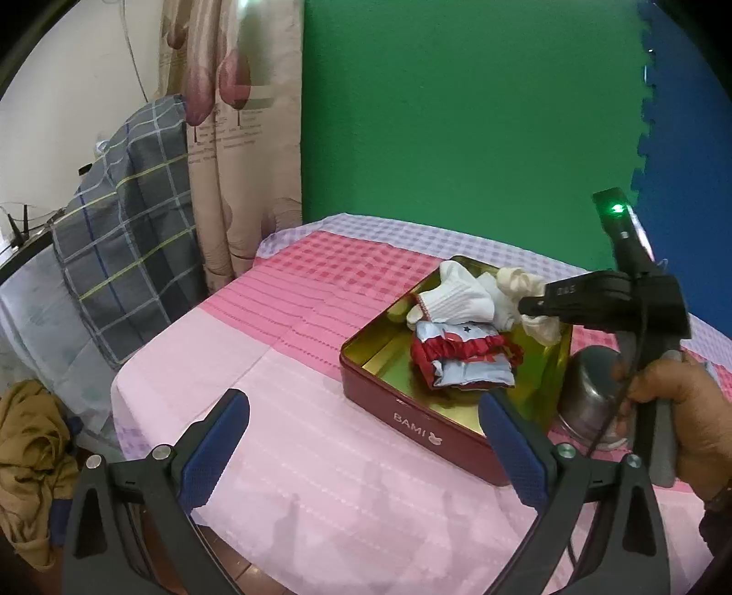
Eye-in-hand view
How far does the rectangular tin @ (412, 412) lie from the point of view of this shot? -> That's 19.2 centimetres.
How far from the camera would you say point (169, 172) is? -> Close to 57.9 centimetres.
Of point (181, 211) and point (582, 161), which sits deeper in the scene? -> Point (181, 211) sits farther back.
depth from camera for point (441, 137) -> 46.8 centimetres or so.
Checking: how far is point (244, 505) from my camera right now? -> Maybe 16.3 centimetres.
